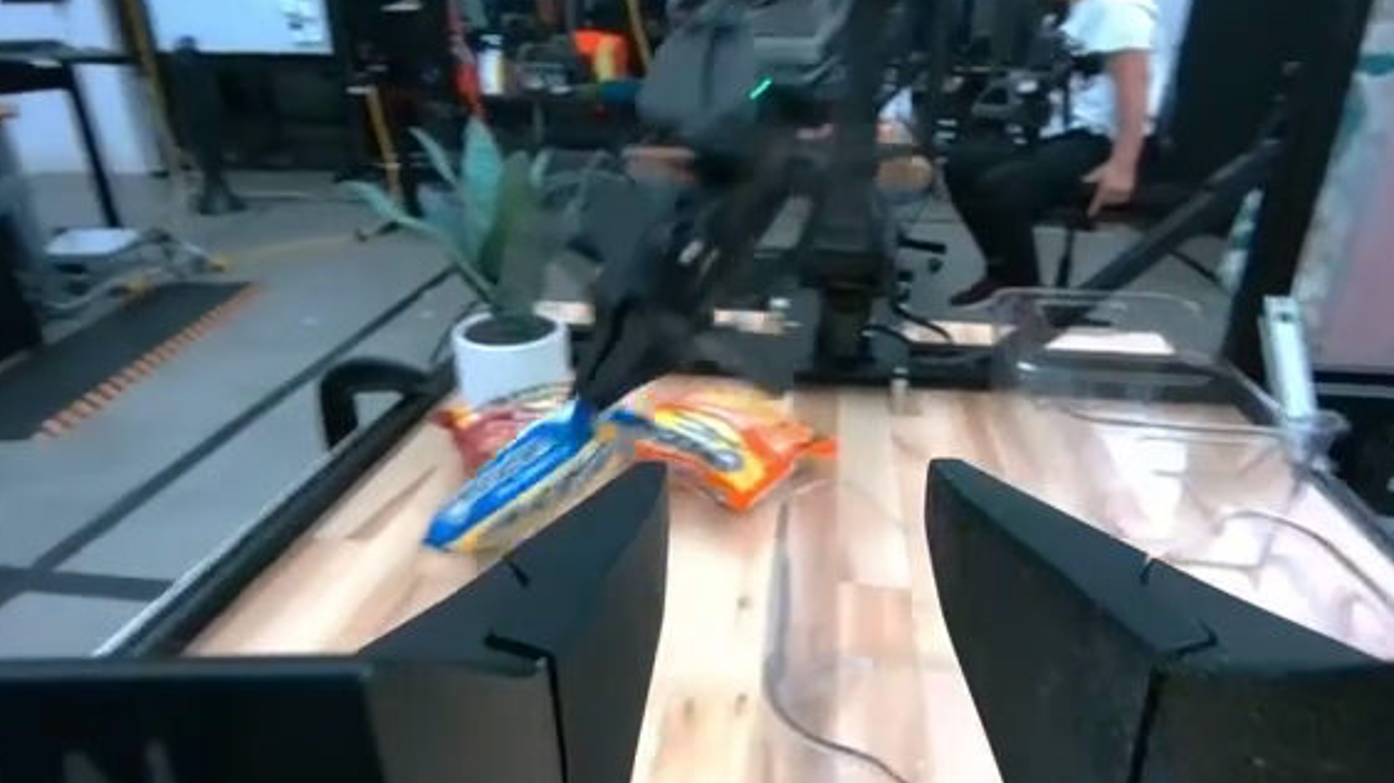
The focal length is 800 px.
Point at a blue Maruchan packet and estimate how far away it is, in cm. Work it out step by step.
Location: (547, 465)
Edge pixels: (446, 550), (601, 420)
Apparent size = √((601 − 446)² + (550 − 420)²) = 202 px
Real size ≈ 13.5 cm
Distance from the camera = focal length × real size ÷ apparent size = 800 × 13.5 ÷ 202 = 53.5 cm
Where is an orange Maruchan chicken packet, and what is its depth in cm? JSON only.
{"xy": [710, 428], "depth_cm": 62.5}
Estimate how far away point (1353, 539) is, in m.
0.566
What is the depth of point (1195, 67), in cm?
334.9
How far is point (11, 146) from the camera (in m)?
3.339
